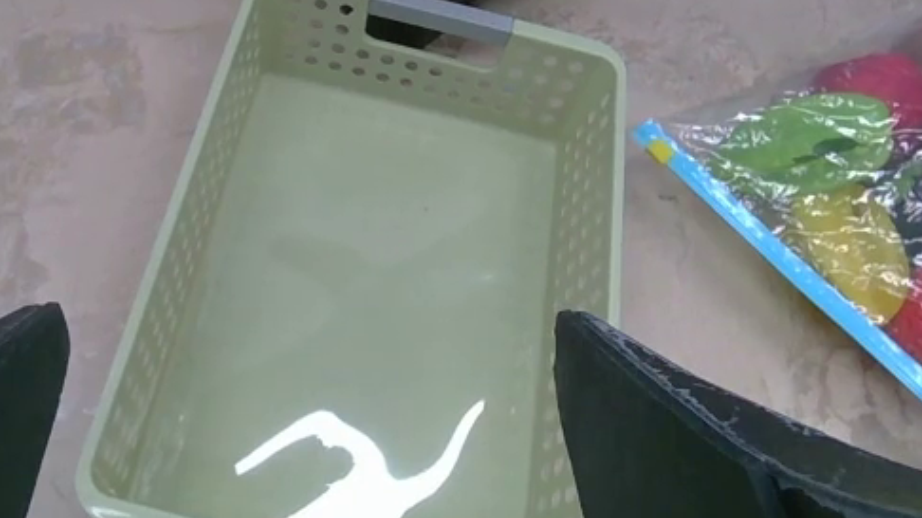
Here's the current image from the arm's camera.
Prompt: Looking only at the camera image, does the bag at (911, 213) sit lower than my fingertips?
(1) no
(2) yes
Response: (1) no

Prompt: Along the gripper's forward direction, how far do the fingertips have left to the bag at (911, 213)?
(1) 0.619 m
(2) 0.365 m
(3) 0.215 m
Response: (3) 0.215 m

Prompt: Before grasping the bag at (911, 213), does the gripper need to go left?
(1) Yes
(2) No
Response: (2) No

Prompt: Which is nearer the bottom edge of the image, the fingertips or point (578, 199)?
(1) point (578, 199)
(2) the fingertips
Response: (2) the fingertips

